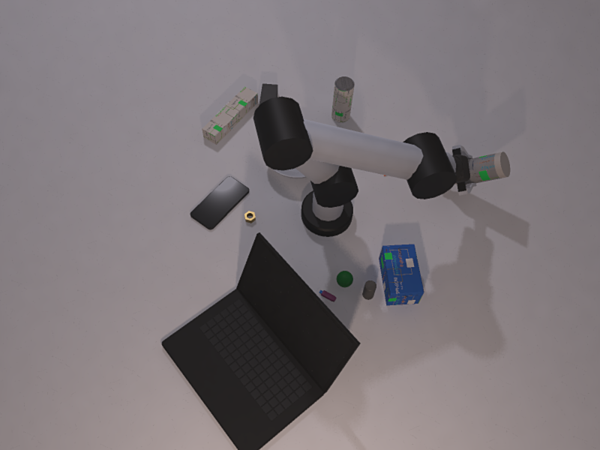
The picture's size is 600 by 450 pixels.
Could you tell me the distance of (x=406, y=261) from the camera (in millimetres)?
1330

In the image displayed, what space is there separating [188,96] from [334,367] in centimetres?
92.3

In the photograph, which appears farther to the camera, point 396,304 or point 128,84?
point 128,84

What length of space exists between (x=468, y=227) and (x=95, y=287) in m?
0.929

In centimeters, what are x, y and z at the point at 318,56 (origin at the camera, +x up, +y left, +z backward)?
(52.0, -5.7, -176.7)

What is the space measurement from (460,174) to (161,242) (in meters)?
0.738

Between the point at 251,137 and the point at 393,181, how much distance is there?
1.344 ft

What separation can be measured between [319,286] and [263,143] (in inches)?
16.26

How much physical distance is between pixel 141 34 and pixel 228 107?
45.1 centimetres

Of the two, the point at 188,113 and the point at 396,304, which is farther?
the point at 188,113

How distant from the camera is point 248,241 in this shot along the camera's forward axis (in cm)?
142.4

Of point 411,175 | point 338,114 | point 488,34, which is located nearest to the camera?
point 411,175

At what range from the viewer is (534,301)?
1.358m

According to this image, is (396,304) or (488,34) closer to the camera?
(396,304)

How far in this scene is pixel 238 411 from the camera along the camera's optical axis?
3.933 feet

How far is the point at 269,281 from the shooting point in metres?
1.236

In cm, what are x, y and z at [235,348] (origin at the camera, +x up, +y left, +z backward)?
(-27.3, 14.4, -126.8)

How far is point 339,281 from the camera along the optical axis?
1341 millimetres

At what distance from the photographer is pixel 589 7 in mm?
1920

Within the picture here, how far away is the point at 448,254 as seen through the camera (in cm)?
141.8

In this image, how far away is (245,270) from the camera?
4.235 ft

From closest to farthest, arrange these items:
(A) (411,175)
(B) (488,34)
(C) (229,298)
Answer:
(A) (411,175), (C) (229,298), (B) (488,34)

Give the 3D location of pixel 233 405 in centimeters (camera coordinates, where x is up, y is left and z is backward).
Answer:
(-38.0, 14.0, -120.5)
